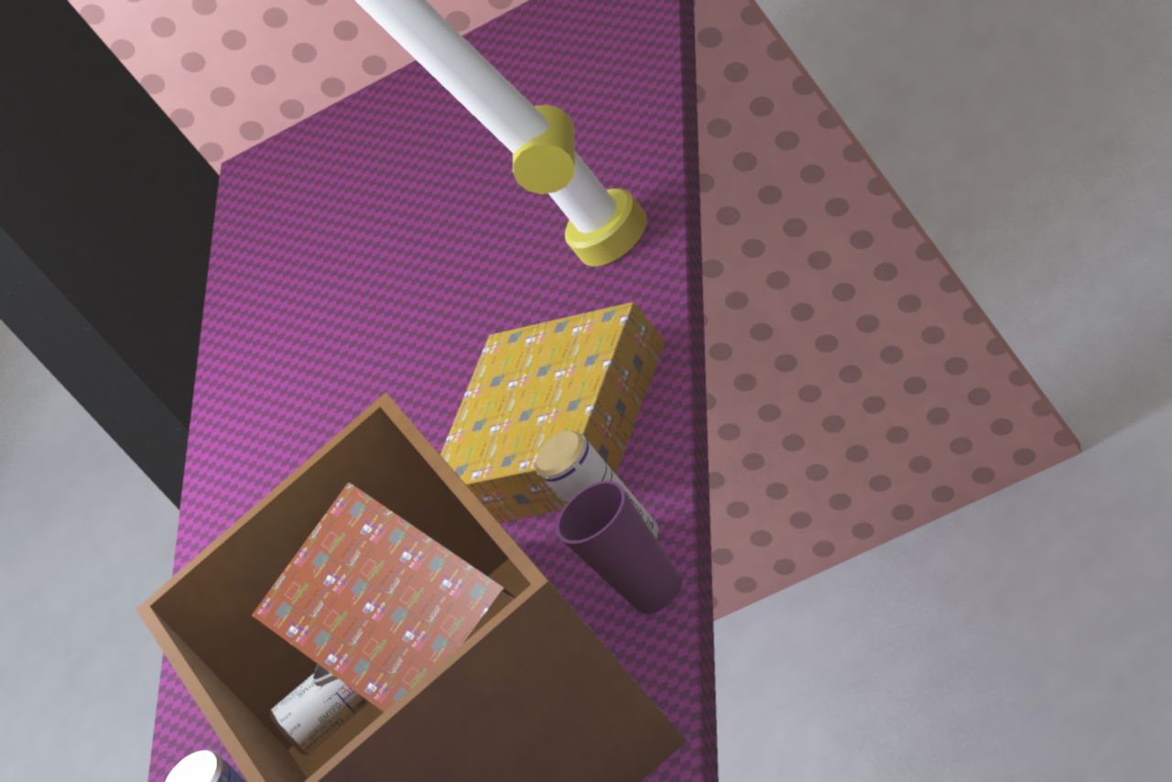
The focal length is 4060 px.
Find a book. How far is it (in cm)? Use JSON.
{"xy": [377, 599], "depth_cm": 350.3}
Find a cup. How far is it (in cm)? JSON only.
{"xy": [619, 546], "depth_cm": 356.3}
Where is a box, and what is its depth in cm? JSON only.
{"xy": [548, 400], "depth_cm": 383.5}
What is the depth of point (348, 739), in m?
3.746
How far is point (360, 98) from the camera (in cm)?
456.5
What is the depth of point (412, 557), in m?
3.505
